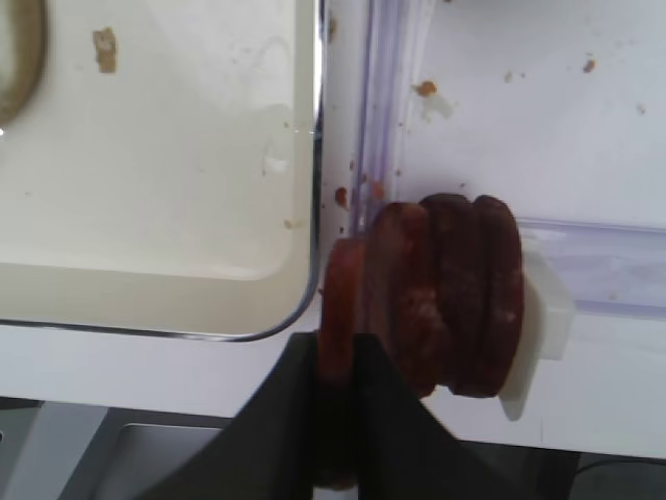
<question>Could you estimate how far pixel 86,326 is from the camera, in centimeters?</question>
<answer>17.5</answer>
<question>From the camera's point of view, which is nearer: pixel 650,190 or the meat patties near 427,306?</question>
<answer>meat patties near 427,306</answer>
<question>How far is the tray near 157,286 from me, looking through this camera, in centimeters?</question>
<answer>18.8</answer>
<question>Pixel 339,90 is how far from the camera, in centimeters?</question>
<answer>16.2</answer>
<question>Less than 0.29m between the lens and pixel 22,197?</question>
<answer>yes</answer>
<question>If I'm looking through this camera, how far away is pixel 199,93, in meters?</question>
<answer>0.163</answer>
